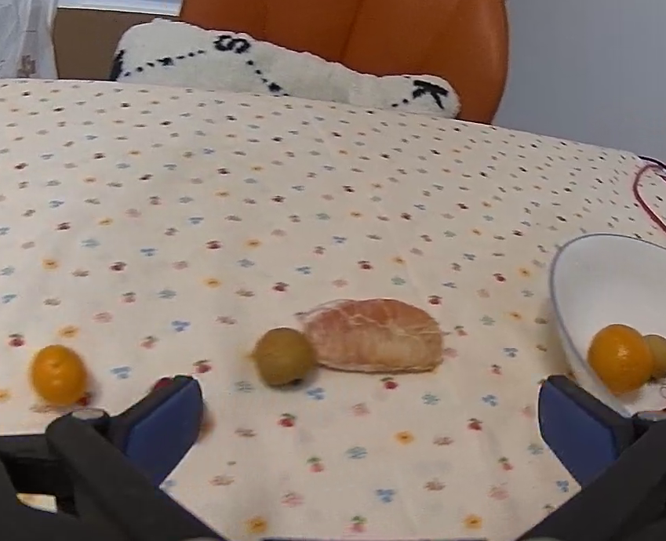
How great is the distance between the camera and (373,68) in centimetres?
82.1

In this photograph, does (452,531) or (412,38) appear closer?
(452,531)

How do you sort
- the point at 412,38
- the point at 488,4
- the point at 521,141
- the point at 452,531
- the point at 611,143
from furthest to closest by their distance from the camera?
the point at 611,143, the point at 412,38, the point at 488,4, the point at 521,141, the point at 452,531

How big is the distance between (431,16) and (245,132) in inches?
18.17

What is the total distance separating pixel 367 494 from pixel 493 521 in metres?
0.055

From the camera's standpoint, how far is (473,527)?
8.70 inches

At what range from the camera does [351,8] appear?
2.638 feet

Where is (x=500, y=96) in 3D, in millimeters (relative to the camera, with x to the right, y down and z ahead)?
(221, -231, 731)

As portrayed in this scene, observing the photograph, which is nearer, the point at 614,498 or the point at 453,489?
the point at 614,498

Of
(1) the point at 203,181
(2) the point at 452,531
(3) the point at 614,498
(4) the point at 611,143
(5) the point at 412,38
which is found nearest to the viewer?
(3) the point at 614,498

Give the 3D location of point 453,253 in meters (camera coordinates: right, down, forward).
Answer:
(0.078, -0.011, 0.376)

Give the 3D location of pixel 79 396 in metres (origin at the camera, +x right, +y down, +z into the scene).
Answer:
(-0.107, 0.053, 0.226)

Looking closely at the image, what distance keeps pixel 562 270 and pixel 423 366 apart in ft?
0.351

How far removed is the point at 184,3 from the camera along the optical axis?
0.755 meters

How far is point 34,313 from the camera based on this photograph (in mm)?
255

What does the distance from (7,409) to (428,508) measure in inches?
7.05

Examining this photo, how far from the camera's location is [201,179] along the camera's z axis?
379 millimetres

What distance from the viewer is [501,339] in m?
0.319

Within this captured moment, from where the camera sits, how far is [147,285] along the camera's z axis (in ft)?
0.954

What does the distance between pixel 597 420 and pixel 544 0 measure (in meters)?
1.713

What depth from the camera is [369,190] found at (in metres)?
0.416

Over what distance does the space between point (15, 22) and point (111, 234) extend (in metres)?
1.282

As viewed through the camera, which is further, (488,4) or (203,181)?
(488,4)
